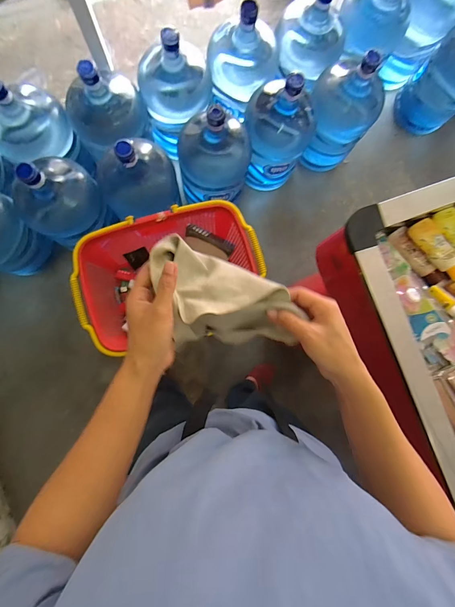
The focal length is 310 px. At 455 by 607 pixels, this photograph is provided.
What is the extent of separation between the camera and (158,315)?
0.34 meters

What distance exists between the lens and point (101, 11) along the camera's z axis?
1.53 m

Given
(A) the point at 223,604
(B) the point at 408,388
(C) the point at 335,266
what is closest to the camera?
(A) the point at 223,604

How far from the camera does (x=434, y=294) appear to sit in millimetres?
583

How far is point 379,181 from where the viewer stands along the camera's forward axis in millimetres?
1511

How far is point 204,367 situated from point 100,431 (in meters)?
1.06

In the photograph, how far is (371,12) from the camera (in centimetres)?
121.7

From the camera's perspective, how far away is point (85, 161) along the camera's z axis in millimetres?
1243

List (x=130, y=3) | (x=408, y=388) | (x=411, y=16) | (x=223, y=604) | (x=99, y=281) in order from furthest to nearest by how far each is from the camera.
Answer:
(x=130, y=3)
(x=411, y=16)
(x=99, y=281)
(x=408, y=388)
(x=223, y=604)

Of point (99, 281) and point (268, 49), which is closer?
point (99, 281)

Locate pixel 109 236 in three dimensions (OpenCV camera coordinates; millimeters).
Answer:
(-277, -156, 716)

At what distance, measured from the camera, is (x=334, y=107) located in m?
1.18

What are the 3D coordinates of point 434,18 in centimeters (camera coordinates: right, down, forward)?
(85.5, -117.5, 126.3)

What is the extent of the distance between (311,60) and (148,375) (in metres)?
1.37

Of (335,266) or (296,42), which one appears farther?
(296,42)

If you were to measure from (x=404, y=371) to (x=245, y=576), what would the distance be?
408mm

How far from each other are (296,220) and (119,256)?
39.49 inches

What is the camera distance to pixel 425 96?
55.91 inches

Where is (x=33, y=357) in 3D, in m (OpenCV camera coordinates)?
(-0.879, 0.247, 1.387)

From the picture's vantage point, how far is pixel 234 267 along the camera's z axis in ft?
1.30

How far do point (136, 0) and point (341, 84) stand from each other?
119.4 centimetres

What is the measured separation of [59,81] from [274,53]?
1.04 m

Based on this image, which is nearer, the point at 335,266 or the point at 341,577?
the point at 341,577
